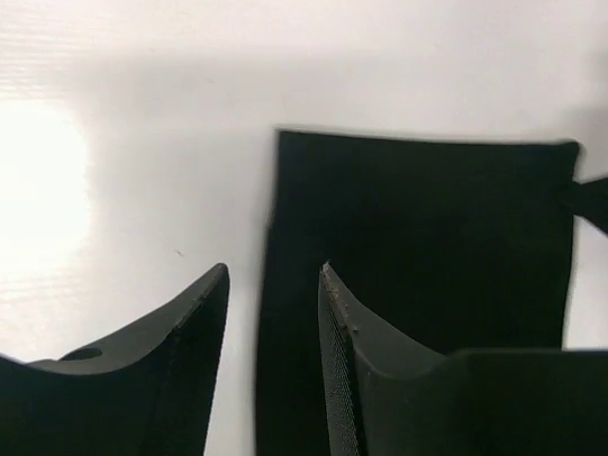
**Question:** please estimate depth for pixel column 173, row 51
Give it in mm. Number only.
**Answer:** 256

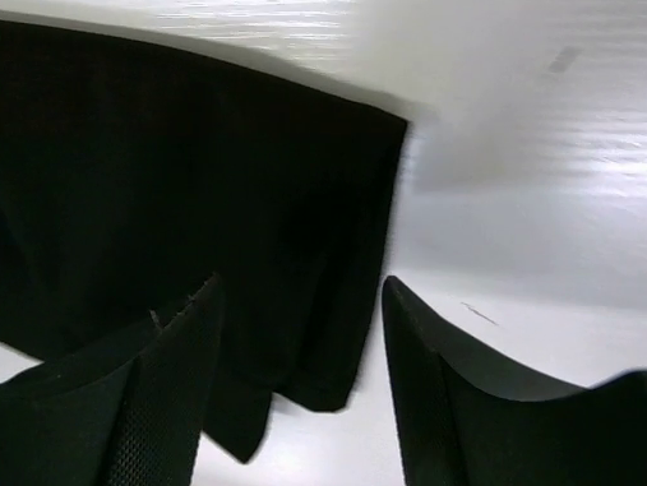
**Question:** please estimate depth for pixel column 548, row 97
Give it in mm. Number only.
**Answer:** 138

